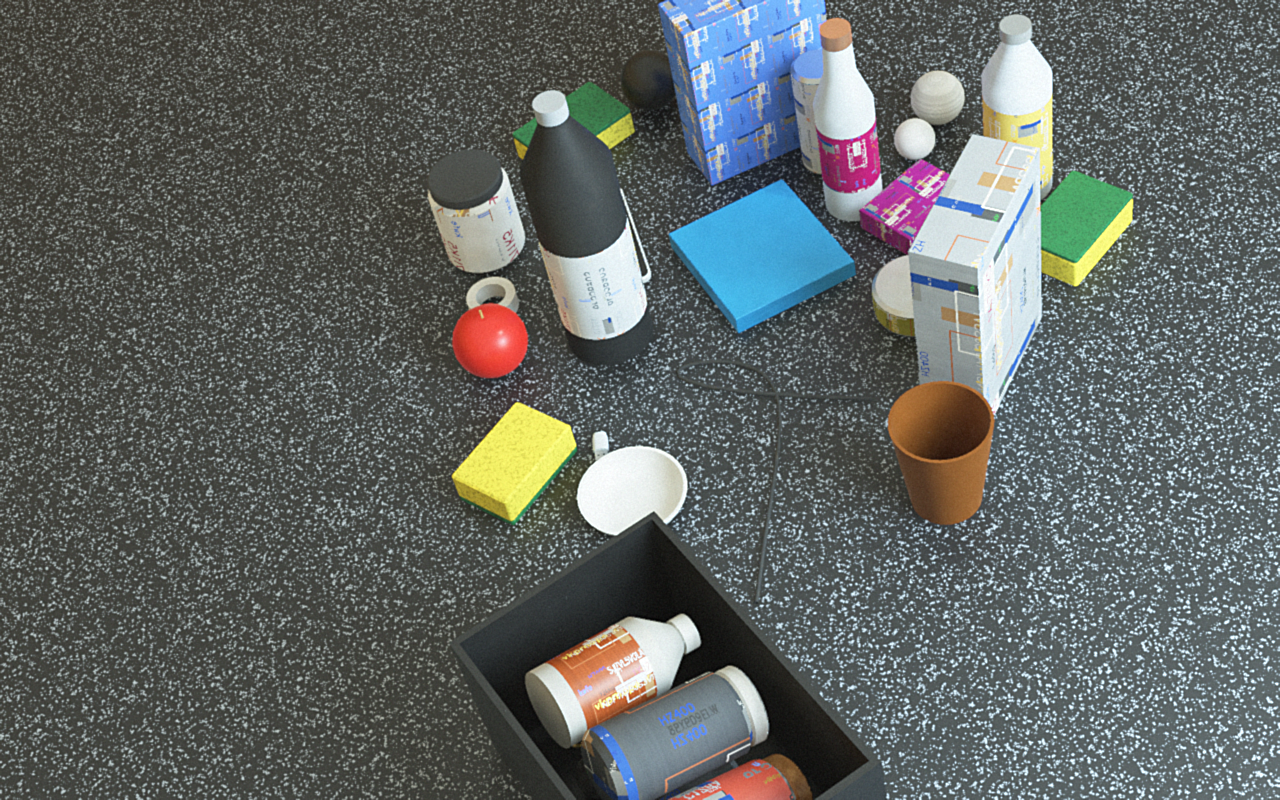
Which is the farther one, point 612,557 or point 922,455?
point 922,455

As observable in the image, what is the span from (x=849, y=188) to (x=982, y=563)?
45.4 centimetres

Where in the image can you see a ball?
(937,97)

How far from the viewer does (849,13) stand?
7.269 ft

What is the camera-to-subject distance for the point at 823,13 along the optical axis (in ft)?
6.47

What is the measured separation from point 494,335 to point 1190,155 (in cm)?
73.8

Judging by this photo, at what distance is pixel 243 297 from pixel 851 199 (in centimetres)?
65.9

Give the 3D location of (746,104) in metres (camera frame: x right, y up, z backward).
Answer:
(0.111, 0.308, -2.011)

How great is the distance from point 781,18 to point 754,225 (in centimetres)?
21.1

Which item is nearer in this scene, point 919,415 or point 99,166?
point 919,415

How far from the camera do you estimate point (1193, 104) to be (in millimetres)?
2028

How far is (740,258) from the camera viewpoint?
196.4 centimetres

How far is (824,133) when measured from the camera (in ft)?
6.30

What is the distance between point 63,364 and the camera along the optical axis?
205.9cm

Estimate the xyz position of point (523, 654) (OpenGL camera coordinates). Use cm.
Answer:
(-9.6, -21.0, -159.3)

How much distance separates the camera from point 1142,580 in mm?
1666

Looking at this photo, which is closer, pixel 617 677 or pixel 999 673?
pixel 617 677

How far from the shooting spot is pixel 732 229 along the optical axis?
1.99 metres
